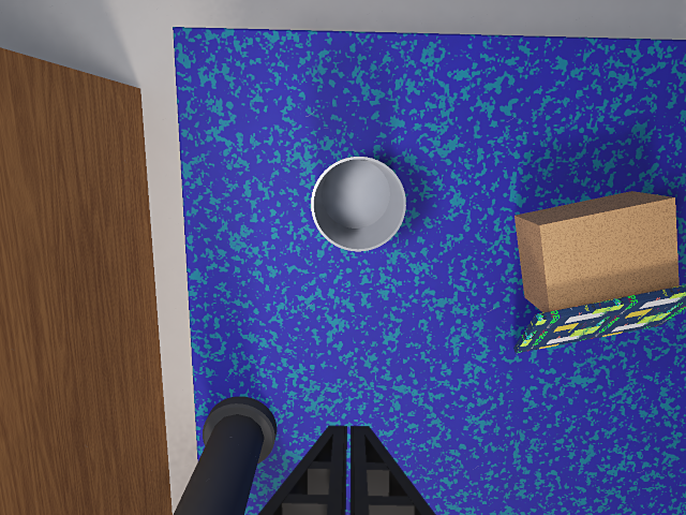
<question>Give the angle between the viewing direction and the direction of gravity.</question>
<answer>Approx. 13°</answer>
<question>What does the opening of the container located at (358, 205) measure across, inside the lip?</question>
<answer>Approx. 0.08 m</answer>
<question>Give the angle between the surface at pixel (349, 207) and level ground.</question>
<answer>Approx. 0°</answer>
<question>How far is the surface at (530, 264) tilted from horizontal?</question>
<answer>Approx. 90°</answer>
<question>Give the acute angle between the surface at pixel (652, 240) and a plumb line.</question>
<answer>Approx. 90°</answer>
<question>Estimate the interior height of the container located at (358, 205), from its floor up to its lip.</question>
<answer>Approx. 0.10 m</answer>
